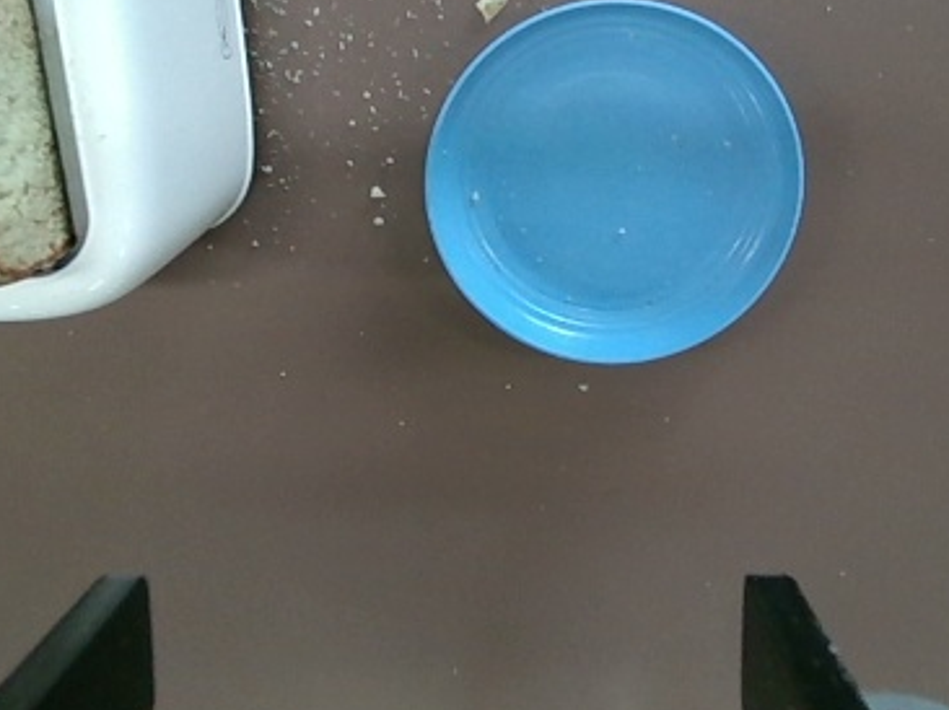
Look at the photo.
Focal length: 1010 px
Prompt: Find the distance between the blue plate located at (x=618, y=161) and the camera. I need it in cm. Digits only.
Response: 54.2

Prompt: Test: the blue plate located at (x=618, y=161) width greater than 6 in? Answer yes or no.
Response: Yes.

